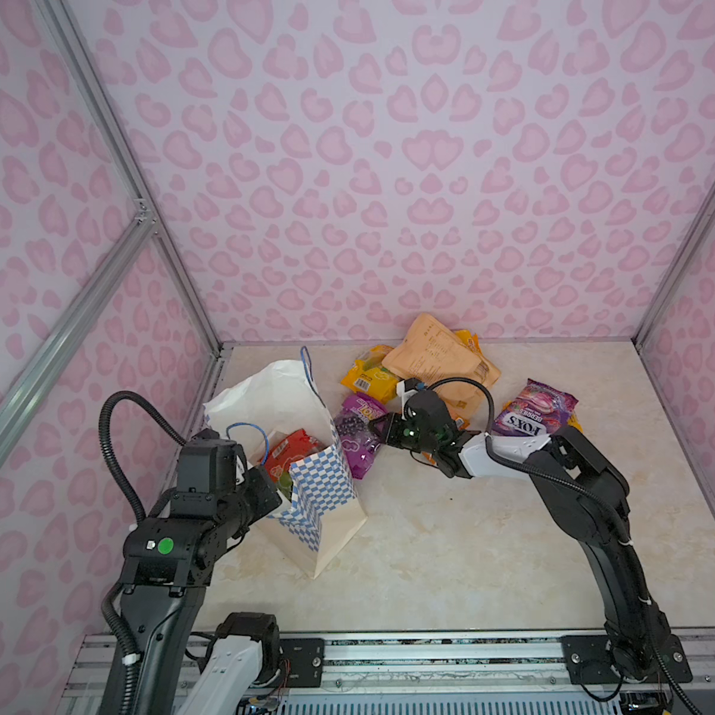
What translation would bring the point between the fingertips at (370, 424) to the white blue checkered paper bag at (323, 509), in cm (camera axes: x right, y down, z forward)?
-7.3, 13.8, -16.6
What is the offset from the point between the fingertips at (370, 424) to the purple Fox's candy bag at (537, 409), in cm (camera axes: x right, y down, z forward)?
36.8, -3.4, 0.8
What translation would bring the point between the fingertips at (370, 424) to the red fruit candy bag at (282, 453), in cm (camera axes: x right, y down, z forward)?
-18.0, 5.6, -5.0
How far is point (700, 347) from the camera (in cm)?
104.4
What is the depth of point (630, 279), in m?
1.12
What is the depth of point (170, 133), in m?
0.84
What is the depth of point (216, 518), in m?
0.49
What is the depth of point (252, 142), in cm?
86.5
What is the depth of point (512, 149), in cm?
88.8
